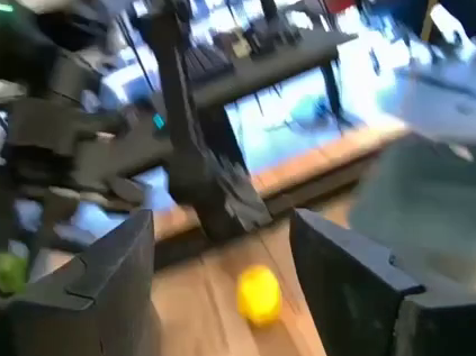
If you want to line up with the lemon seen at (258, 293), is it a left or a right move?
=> Should be right.
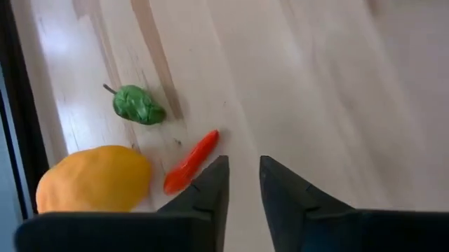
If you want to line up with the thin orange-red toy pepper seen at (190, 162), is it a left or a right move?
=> Should be left.
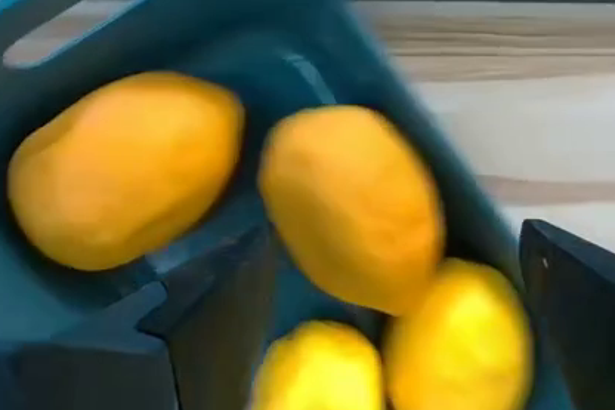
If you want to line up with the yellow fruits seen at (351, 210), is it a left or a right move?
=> Should be left.
